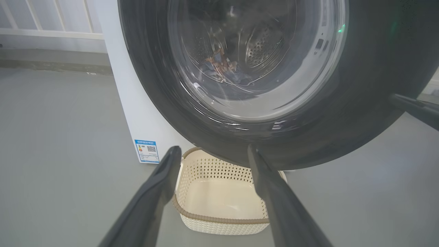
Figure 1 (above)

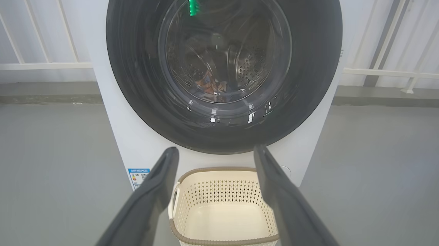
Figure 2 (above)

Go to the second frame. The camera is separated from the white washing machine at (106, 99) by 44.9 cm.
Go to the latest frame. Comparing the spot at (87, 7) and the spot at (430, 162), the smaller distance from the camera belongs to the spot at (87, 7).
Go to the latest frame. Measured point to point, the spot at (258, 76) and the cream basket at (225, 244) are 38.2 cm apart.
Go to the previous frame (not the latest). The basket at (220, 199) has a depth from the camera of 53.1 cm.
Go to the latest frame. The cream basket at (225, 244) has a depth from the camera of 37.9 cm.
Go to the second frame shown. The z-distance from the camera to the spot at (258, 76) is 46.9 cm.
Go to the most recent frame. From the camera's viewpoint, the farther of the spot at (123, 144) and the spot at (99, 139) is the spot at (99, 139).
